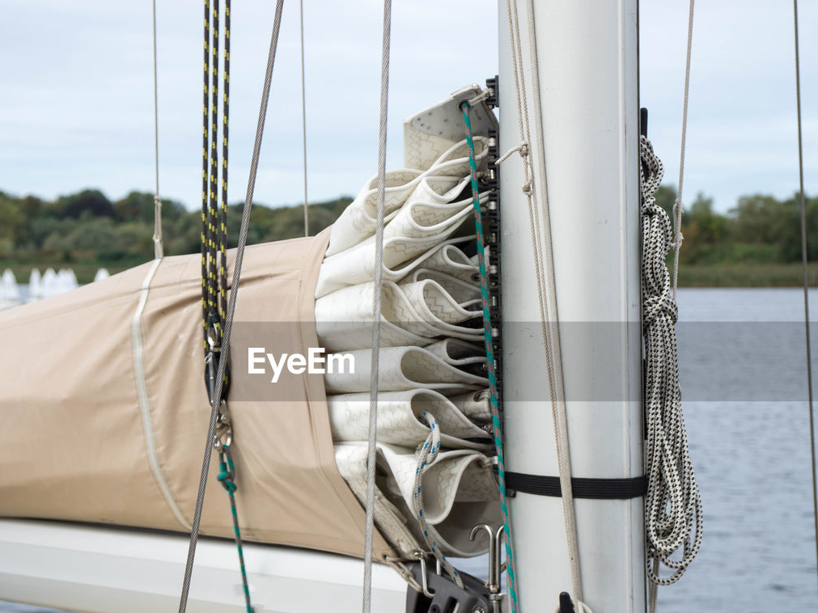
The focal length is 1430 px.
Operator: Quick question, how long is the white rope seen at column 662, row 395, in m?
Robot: 0.48 m
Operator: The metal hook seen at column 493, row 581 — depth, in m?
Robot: 1.58 m
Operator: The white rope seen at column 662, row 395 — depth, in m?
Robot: 1.56 m
